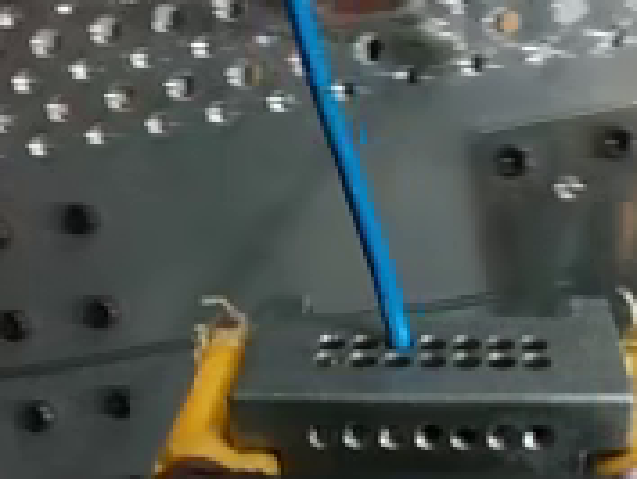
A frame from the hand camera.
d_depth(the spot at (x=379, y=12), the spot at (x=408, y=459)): 23 centimetres
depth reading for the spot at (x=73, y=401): 37 centimetres
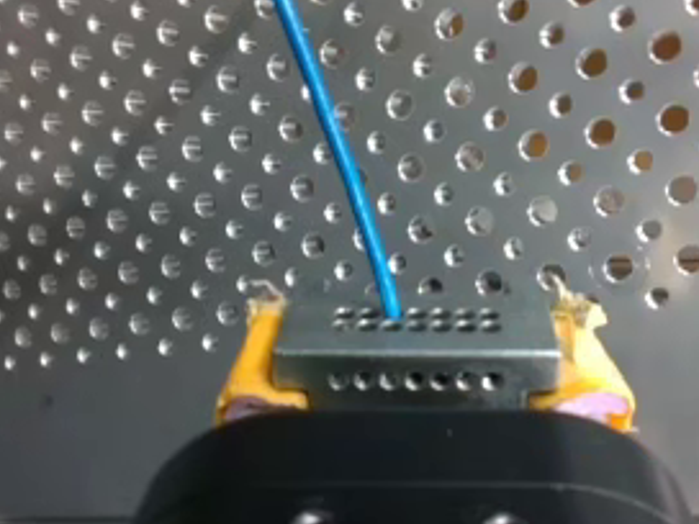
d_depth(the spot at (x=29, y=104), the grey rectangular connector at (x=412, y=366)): 21 centimetres
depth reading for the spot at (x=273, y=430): 9 centimetres
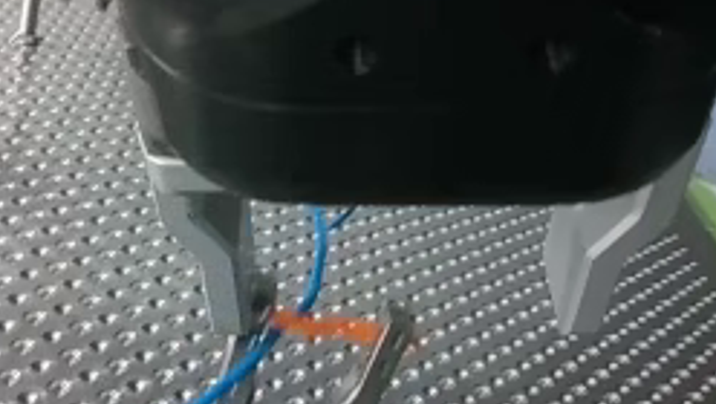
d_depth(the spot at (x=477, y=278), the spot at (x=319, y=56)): 46 centimetres
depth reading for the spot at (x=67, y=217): 46 centimetres
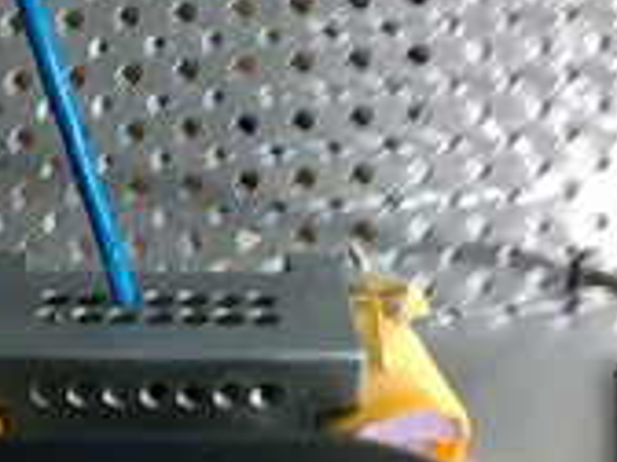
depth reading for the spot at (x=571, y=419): 43 centimetres
